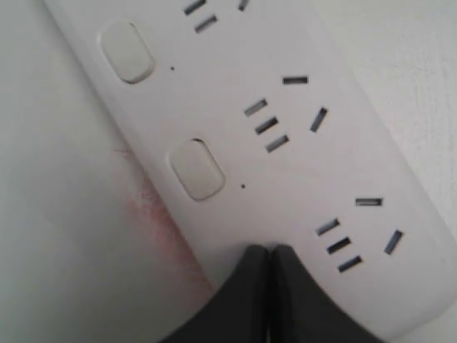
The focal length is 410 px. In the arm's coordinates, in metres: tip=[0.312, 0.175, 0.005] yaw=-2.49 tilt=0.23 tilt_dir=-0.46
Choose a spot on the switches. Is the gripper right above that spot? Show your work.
Switches: at (196, 169)
Going straight down, the gripper lands at: (274, 275)
Error right in the image: about -0.024 m
Error up in the image: about 0.037 m
Image right, in the arm's axes = (cos(yaw), sin(yaw)) = (cos(-2.49), sin(-2.49)) = (-0.795, -0.606)
Image up, in the arm's axes = (-sin(yaw), cos(yaw)) = (0.606, -0.795)
Move = error right * image right + error up * image up = -0.024 * (-0.795, -0.606) + 0.037 * (0.606, -0.795) = (0.042, -0.015) m
New position = tip + move = (0.312, 0.175) + (0.042, -0.015) = (0.354, 0.160) m
Distance to move = sqrt(0.042^2 + (-0.015)^2) = 0.045 m
Lined up (within 0.02 m)? 0.045 >= 0.02, so no
